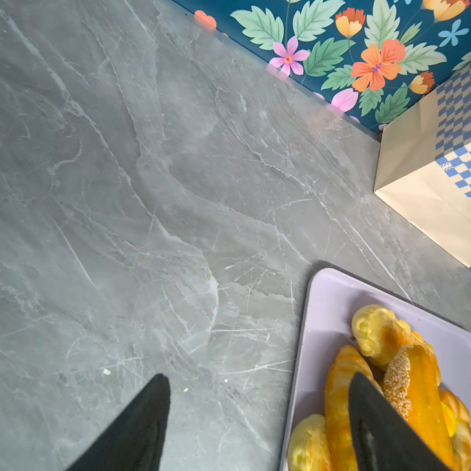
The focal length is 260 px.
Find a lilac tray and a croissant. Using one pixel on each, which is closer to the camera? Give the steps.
Lilac tray: at (338, 293), depth: about 35.4 cm
Croissant: at (309, 435), depth: about 25.3 cm
Depths: 25.3 < 35.4
Answer: croissant
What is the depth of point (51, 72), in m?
0.256
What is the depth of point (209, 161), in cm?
31.3
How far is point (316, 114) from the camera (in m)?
0.428
